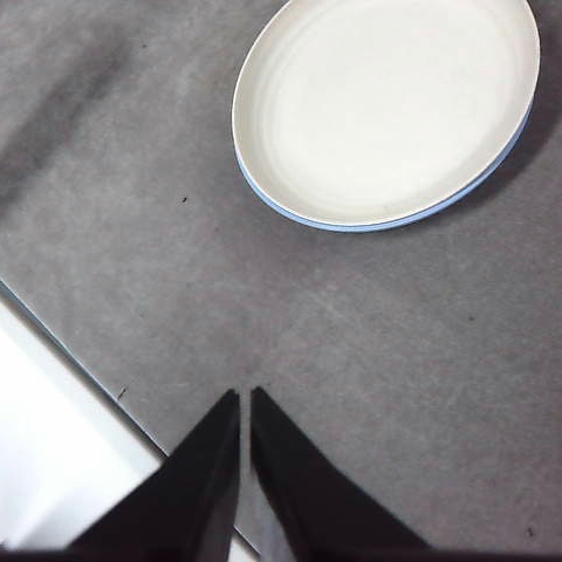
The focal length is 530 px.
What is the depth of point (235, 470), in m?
0.109
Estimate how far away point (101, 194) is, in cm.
46.0
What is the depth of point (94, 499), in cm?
36.5
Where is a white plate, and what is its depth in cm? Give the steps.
Location: (377, 108)
Edges: (232, 115), (526, 115)
Span in the image = 526 - 232 = 294 px
Physical span ≈ 19.8 cm
Depth = focal length · physical span / span in the image = 530 · 19.8 / 294 = 35.7 cm
